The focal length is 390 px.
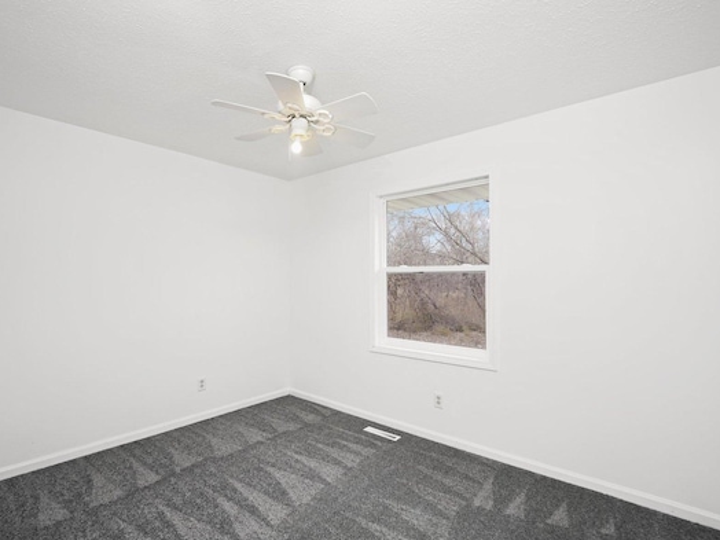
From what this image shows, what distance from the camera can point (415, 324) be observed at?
370 centimetres

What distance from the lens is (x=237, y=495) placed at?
2.44m

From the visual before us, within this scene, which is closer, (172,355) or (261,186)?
(172,355)

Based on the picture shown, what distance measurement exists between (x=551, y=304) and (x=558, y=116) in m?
1.30

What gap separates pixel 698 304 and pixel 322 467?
2.58 m

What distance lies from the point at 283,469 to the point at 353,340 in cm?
145

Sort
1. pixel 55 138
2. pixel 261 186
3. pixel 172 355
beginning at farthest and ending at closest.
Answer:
1. pixel 261 186
2. pixel 172 355
3. pixel 55 138

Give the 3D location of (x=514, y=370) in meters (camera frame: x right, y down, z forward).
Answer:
(1.14, 0.74, 2.89)

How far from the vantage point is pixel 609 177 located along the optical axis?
2.52m

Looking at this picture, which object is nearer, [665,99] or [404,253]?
[665,99]

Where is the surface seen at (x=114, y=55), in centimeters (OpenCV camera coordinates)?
(-129, -113, 202)

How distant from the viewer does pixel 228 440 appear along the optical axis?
128 inches

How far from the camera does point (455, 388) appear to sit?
3197 mm

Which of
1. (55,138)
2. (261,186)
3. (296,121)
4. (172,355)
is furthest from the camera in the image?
(261,186)

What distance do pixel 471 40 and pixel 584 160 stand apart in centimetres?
122

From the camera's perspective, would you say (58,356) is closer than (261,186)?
Yes

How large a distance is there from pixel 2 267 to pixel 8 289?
0.16 meters

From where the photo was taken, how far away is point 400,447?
3.15 meters

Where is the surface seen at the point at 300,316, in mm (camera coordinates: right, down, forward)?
(-693, 542, 4452)

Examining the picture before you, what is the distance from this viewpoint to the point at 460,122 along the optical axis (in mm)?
2939

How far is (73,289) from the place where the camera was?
116 inches

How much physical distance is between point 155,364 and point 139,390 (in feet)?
0.80

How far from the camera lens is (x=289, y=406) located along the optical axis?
4088 millimetres
